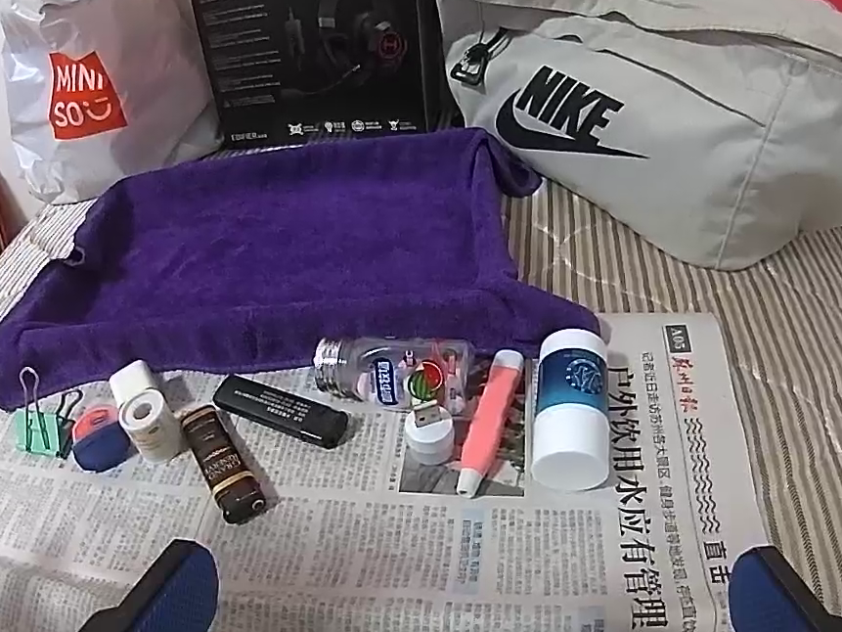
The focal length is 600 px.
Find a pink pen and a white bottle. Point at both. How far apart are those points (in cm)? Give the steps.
Pink pen: pixel (486, 431), depth ~ 29.3 cm
White bottle: pixel (572, 360), depth ~ 28.9 cm
Gap in the image plane ~ 5.4 cm
Depth gap = 29.3 - 28.9 = 0.4 cm
Distance = sqrt(gap in the image plane**2 + depth gap**2) = sqrt(5.4**2 + 0.4**2) = 5.4 cm
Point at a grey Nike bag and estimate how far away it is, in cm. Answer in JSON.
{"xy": [670, 82], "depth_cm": 33.3}
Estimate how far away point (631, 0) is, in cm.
36.0
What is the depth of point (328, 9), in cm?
43.7
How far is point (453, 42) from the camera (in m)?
0.478
